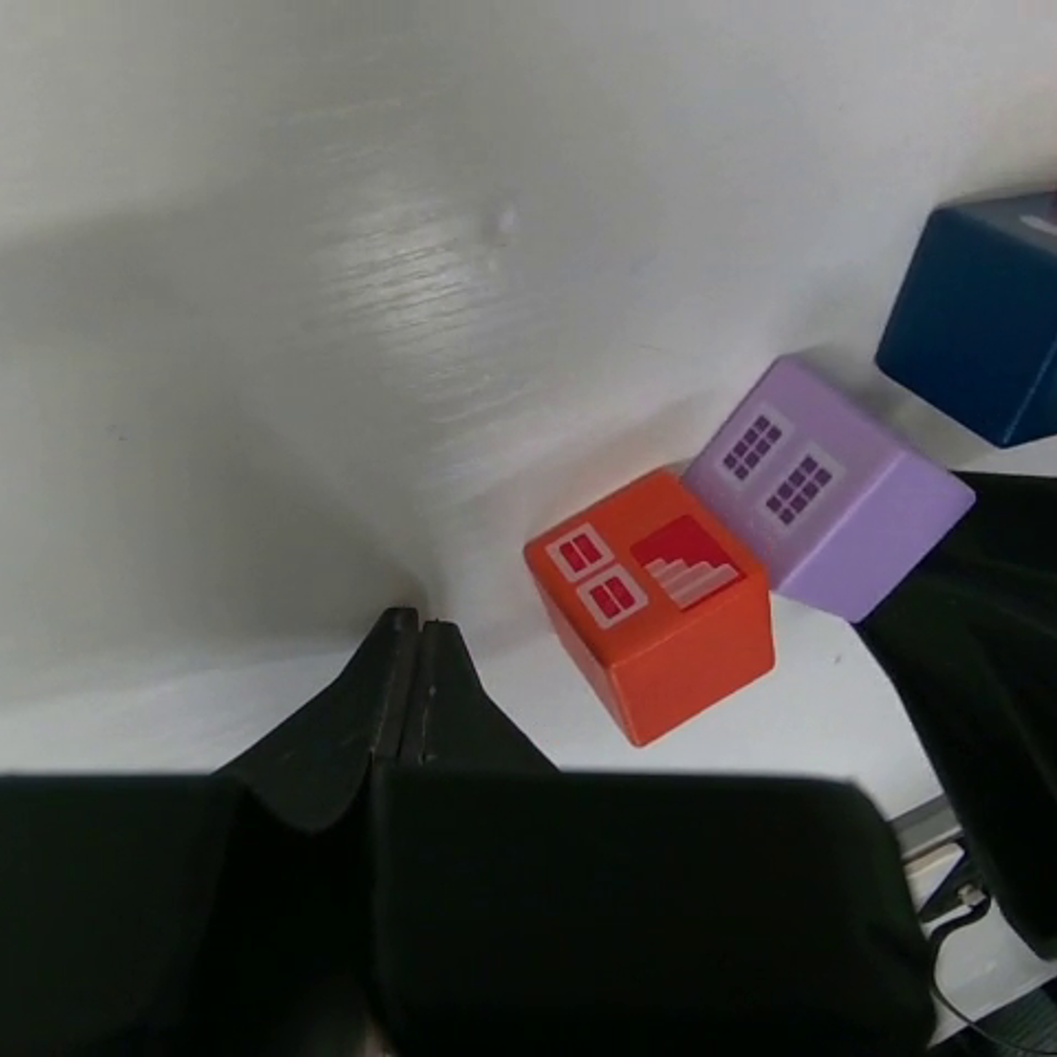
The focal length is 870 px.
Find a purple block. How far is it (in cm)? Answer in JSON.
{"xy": [842, 507], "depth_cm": 13.4}
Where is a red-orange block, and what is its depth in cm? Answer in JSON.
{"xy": [652, 593], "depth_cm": 13.6}
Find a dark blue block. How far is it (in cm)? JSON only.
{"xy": [1022, 324], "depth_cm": 13.1}
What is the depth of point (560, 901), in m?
0.031
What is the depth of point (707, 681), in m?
0.146
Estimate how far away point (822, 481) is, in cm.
13.7
